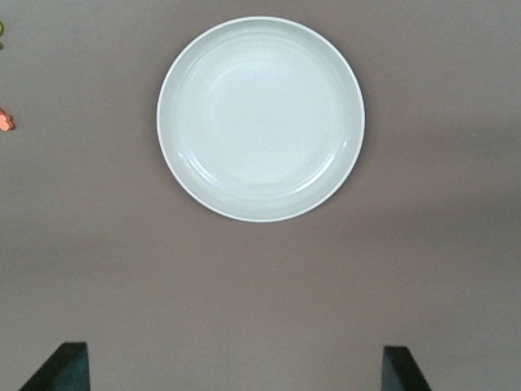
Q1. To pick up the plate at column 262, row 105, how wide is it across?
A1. 0.197 m

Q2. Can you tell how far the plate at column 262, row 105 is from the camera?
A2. 0.491 m

